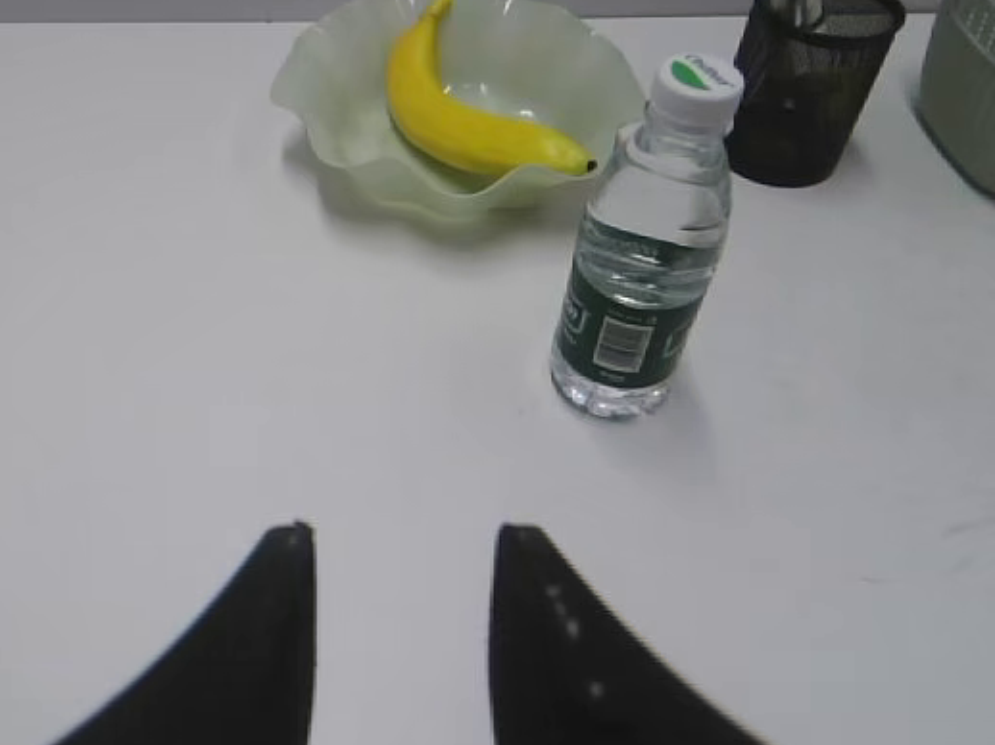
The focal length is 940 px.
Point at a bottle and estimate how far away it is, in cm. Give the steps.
Pixel: (652, 235)
Edges: (586, 213), (719, 257)
Span in the image = sqrt((719 - 586)^2 + (257 - 213)^2) = 140 px
Actual span ≈ 5.5 cm
Depth = focal length * actual span / span in the image = 940 * 5.5 / 140 = 36.9 cm
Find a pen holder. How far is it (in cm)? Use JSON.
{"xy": [809, 77], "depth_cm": 52.2}
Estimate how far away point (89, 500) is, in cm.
40.8
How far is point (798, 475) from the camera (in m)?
0.43
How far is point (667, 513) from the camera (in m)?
0.41
